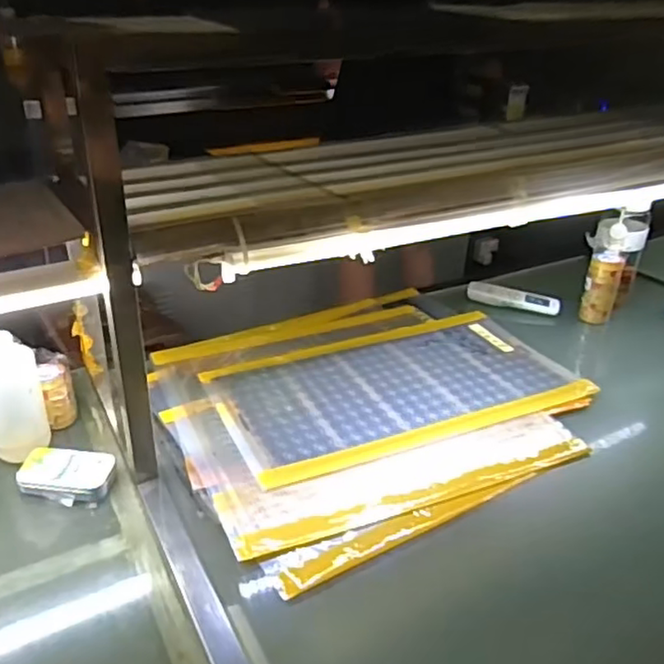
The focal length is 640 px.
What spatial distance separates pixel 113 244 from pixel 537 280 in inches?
33.99

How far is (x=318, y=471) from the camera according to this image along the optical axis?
0.785m

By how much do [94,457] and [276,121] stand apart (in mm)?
1377

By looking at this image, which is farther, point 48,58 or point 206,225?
point 206,225

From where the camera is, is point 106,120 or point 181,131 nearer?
point 106,120

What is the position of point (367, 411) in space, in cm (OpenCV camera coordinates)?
(4.7, 11.1, 90.5)

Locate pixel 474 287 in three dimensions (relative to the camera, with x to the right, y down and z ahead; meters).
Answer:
(0.266, -0.086, 1.248)

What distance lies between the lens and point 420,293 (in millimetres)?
1230

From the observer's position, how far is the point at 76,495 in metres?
0.720

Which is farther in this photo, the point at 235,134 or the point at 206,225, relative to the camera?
the point at 235,134

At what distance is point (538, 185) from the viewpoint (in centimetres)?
87.3

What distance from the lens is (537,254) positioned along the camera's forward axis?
2.352 metres

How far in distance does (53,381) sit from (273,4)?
6.299 feet

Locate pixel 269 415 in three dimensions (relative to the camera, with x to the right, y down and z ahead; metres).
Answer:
(-0.088, 0.114, 0.877)

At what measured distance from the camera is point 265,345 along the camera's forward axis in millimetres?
1053

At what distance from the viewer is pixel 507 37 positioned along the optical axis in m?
0.803

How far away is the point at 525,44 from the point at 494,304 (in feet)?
1.729

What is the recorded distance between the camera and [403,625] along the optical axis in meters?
0.617

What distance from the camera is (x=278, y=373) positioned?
0.973 meters

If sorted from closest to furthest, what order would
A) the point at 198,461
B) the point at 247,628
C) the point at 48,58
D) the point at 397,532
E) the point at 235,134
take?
1. the point at 48,58
2. the point at 247,628
3. the point at 397,532
4. the point at 198,461
5. the point at 235,134

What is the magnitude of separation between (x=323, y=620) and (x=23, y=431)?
0.429 meters

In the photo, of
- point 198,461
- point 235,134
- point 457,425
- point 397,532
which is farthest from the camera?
point 235,134

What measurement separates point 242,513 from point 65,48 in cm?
51.0
